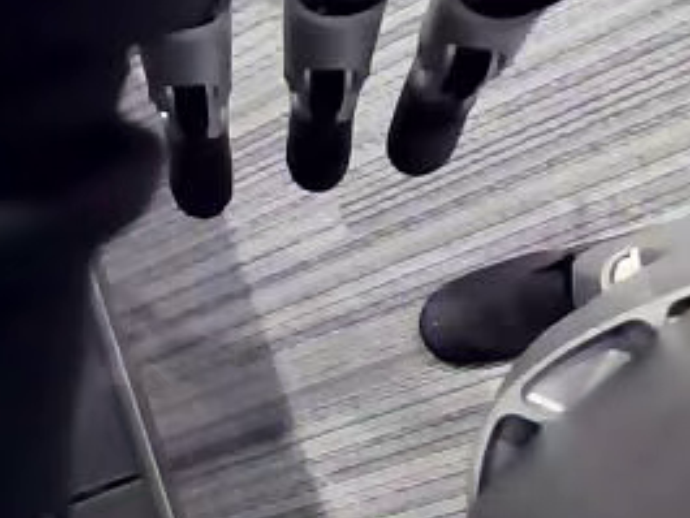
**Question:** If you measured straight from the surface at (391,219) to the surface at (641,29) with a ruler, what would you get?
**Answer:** 20.7cm

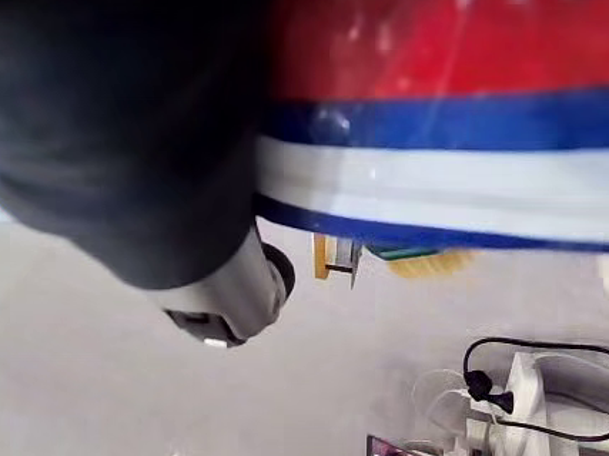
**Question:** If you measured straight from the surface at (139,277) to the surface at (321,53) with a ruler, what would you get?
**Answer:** 4.9cm

